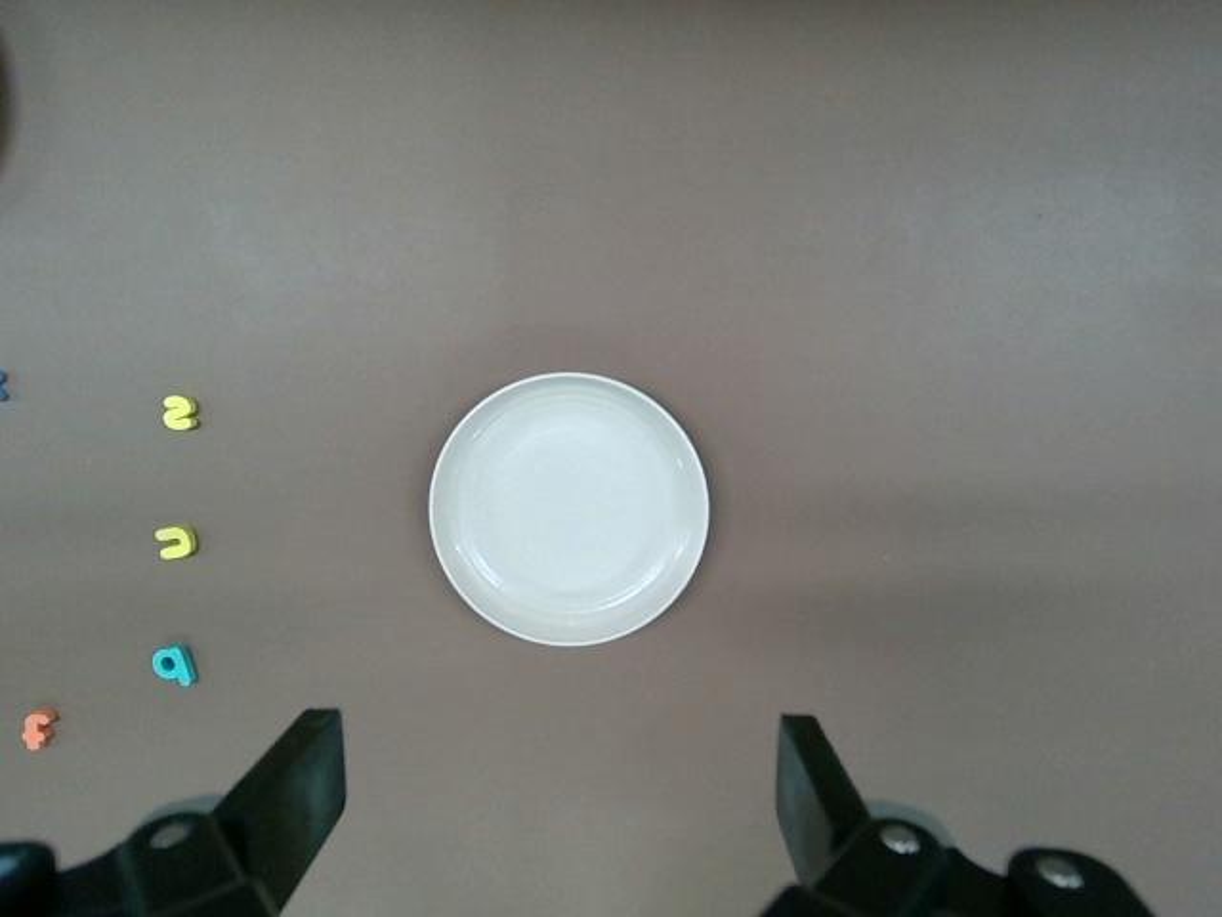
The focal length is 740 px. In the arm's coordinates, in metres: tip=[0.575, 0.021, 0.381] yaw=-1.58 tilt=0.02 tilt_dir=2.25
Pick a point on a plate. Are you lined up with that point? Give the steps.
Plate: at (569, 491)
Spot straight below the gripper: (602, 478)
Gap right in the image ≈ -0.024 m
Gap up in the image ≈ -0.010 m
Image right, in the arm's axes = (cos(yaw), sin(yaw)) = (cos(-1.58), sin(-1.58)) = (-0.009, -1.000)
Image up, in the arm's axes = (-sin(yaw), cos(yaw)) = (1.000, -0.009)
Move = gap right * image right + gap up * image up = -0.024 * (-0.009, -1.000) + (-0.010) * (1.000, -0.009) = (-0.010, 0.024) m
New position = tip + move = (0.575, 0.021) + (-0.010, 0.024) = (0.565, 0.045) m
Distance to move = sqrt((-0.010)^2 + 0.024^2) = 0.026 m
Lined up (within 0.02 m)? 0.026 >= 0.02, so no
